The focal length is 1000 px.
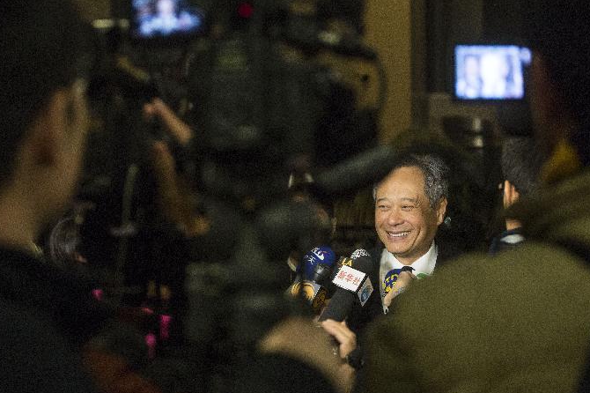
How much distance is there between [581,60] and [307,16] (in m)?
0.35

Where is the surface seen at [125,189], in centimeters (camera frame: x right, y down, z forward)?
(-24, -1, 140)

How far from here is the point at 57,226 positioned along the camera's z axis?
264 centimetres

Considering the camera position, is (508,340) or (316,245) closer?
(508,340)

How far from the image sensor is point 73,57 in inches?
37.0

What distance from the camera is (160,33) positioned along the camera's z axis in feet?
4.32

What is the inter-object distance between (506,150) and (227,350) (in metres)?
1.71

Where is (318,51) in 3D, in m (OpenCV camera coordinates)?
(0.03, -0.18, 1.23)

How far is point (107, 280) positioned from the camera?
3.74ft

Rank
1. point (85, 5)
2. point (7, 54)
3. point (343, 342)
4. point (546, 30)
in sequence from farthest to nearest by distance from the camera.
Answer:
point (85, 5), point (343, 342), point (546, 30), point (7, 54)

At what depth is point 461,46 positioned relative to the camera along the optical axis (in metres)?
6.30

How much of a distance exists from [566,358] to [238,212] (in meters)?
0.41

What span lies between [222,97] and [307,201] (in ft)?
0.62

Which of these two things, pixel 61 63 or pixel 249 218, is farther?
pixel 249 218

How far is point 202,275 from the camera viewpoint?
1.17 m

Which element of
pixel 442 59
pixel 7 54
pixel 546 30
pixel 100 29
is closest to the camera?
pixel 7 54

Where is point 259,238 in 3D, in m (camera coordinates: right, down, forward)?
(-0.04, 0.05, 1.13)

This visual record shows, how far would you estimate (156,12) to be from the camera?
4.56 feet

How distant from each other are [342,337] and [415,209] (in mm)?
607

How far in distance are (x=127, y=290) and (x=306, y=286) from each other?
3.12 ft

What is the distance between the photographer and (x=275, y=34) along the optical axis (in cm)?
120

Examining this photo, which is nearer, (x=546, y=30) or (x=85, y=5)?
(x=546, y=30)

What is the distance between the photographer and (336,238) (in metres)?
3.69
